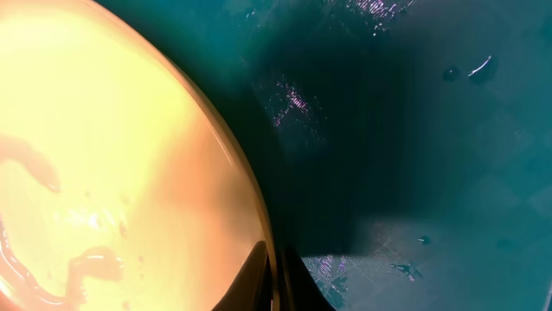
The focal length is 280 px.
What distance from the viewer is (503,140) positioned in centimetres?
7.6

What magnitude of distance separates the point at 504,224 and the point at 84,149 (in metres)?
0.144

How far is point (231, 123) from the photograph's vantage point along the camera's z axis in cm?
9.2

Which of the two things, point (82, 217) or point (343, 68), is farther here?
point (82, 217)

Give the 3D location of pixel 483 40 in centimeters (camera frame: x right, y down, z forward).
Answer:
(5.2, -2.9, 7.0)

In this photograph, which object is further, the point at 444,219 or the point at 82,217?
the point at 82,217

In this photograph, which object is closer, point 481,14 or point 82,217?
point 481,14

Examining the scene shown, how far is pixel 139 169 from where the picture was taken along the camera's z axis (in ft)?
0.333

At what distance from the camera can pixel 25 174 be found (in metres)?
0.119

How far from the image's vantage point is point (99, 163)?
0.106 m

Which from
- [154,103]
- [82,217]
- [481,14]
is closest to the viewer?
[481,14]

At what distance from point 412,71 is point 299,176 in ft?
0.147

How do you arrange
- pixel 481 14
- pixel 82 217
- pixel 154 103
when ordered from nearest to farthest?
pixel 481 14 < pixel 154 103 < pixel 82 217

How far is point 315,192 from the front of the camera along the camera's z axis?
9.3 centimetres

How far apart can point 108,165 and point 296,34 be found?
0.271 feet

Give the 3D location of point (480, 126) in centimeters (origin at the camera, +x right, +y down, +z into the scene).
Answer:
(5.6, -0.8, 7.6)

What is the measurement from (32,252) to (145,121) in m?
0.099

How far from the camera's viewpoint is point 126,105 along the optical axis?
0.096 m

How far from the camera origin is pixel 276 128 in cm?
9.0

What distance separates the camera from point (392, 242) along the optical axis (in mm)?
91

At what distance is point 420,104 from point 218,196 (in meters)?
0.069

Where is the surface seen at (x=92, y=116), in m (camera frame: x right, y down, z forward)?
(-0.067, -0.014, 0.101)

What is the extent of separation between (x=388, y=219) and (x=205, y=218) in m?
0.062
